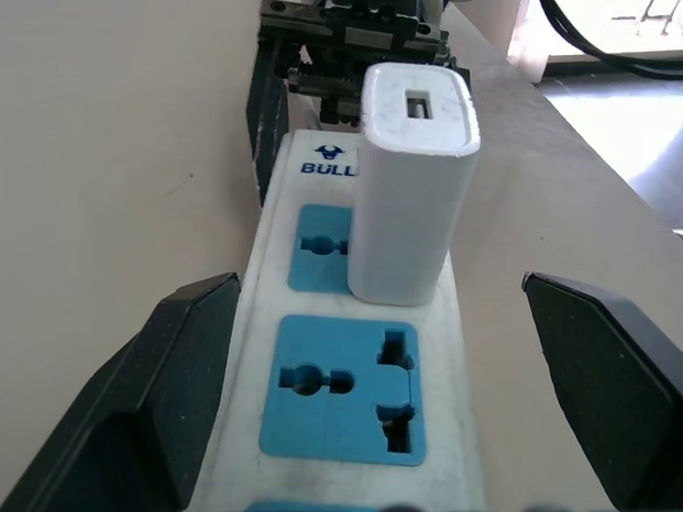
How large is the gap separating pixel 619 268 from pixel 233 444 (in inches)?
7.05

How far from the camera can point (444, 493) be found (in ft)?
0.29

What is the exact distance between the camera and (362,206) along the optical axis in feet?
0.33

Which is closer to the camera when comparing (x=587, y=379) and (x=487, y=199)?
(x=587, y=379)

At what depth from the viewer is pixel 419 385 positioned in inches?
4.00

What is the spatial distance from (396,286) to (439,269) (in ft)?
0.04

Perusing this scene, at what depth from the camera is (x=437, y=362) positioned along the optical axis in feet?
0.35

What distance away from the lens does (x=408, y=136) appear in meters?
0.09

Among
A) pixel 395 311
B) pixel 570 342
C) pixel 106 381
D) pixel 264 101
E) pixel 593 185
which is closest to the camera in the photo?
pixel 106 381

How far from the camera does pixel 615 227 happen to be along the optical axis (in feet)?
0.68

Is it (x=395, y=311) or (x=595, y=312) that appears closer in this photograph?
(x=595, y=312)

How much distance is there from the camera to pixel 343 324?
0.11 meters

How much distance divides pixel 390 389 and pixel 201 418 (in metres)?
0.04

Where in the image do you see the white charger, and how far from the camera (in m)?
[411, 188], 0.094 m

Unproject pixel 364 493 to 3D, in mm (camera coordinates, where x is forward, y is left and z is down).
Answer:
(86, -5, 48)

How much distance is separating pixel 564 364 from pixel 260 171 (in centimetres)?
12.9

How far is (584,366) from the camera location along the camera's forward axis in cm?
7.8

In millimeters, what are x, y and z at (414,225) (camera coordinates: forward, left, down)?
(101, -17, -7)
